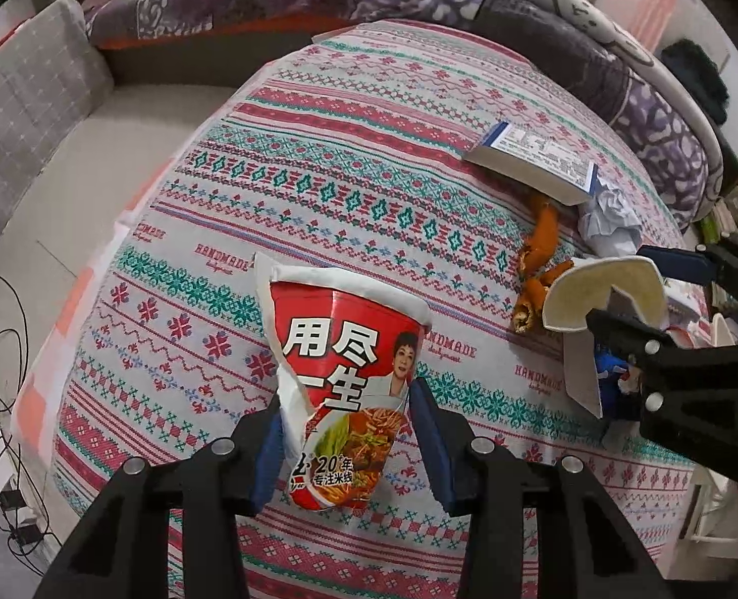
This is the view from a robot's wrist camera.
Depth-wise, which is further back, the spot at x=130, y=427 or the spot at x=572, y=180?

The spot at x=572, y=180.

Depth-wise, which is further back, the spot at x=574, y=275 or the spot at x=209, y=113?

The spot at x=209, y=113.

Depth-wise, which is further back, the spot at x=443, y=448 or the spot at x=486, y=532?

The spot at x=443, y=448.

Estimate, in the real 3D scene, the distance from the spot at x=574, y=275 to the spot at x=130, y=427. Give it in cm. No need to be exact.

27 centimetres.

